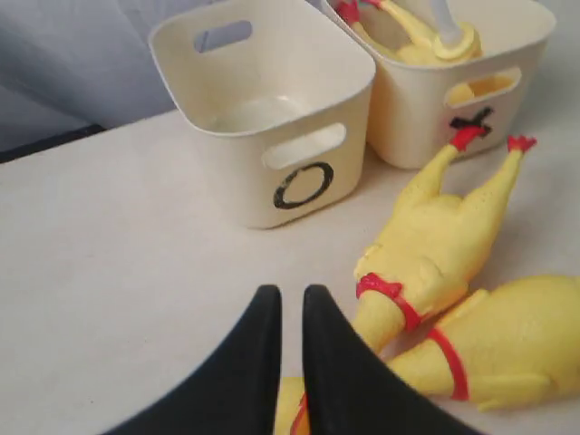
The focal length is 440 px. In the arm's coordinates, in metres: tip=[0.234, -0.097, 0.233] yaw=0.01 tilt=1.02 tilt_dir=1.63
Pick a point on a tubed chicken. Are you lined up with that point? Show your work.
Tubed chicken: at (504, 351)
Going straight down, the gripper lands: below the image
Error right in the image ≈ 0.125 m
Error up in the image ≈ 0.054 m
Image right, in the arm's axes = (cos(yaw), sin(yaw)) = (cos(0.01), sin(0.01)) = (1.000, 0.010)
Image up, in the arm's axes = (-sin(yaw), cos(yaw)) = (-0.010, 1.000)
Move = error right × image right + error up × image up = 0.125 × (1.000, 0.010) + 0.054 × (-0.010, 1.000) = (0.124, 0.055) m
Target = tip + move = (0.234, -0.097) + (0.124, 0.055) = (0.358, -0.042) m
Distance to move = √(0.124² + 0.055²) = 0.136 m
Lined up (within 0.02 m)? 0.136 ≥ 0.02, so no
